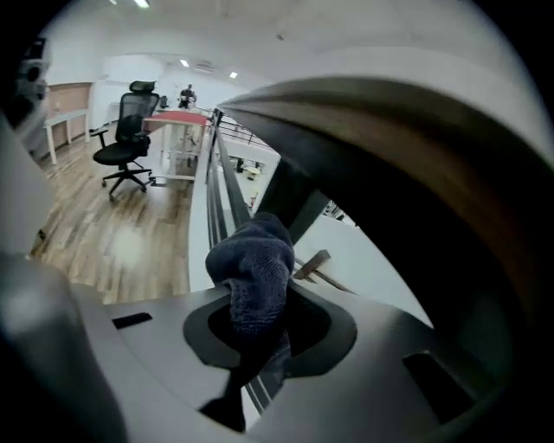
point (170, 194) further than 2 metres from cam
No.
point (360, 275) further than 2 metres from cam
No.
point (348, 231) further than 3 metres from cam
No.
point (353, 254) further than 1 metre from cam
Yes.
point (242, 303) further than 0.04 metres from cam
Yes.
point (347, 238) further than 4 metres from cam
No.
